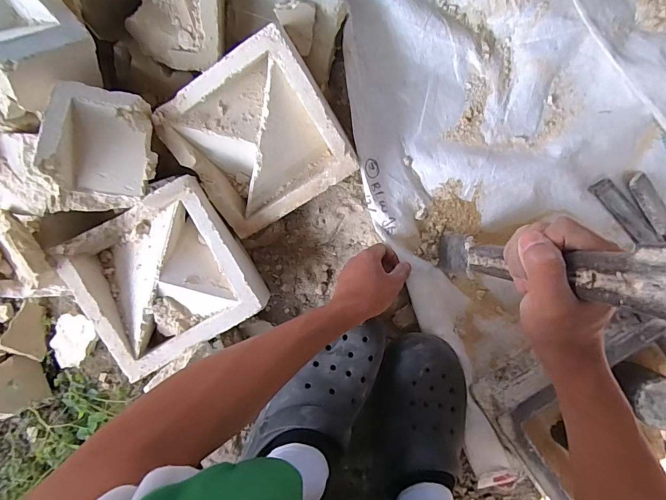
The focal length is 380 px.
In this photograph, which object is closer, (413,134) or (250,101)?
(250,101)

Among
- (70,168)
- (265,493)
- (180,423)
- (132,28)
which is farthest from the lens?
(132,28)

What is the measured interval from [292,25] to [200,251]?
325mm

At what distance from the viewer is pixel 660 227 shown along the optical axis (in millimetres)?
500

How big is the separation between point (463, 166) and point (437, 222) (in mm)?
86

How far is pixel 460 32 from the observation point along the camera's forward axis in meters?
0.54

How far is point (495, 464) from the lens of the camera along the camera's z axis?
0.54m

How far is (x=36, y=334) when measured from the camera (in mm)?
591

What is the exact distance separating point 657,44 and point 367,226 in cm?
45.0

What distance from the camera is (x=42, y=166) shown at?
0.40 meters

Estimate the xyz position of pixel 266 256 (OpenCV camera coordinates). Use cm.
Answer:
(-10.4, 1.0, 60.0)

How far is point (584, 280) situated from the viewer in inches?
9.27

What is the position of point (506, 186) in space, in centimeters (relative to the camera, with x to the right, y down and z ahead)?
(24.3, -8.9, 53.6)

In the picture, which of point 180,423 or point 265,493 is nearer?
point 265,493

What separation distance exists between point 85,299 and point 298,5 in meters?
0.46

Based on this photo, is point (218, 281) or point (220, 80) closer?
point (220, 80)

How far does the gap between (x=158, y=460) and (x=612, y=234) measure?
61.6 cm

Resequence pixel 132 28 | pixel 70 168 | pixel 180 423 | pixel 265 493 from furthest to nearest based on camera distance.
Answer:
pixel 132 28 > pixel 70 168 > pixel 180 423 > pixel 265 493

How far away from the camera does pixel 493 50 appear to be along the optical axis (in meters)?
0.56

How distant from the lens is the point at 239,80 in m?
0.49

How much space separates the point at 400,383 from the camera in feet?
1.61

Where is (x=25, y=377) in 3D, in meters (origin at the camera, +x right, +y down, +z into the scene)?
(-0.472, 0.196, 0.587)

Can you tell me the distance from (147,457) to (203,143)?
377 millimetres
